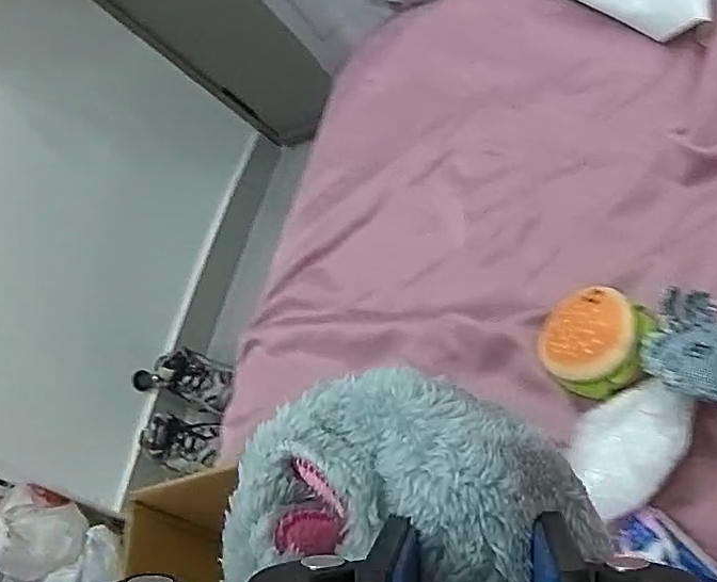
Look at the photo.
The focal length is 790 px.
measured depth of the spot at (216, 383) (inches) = 54.4
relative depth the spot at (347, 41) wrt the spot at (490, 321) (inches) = 19.3
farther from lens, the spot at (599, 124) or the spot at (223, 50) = spot at (223, 50)
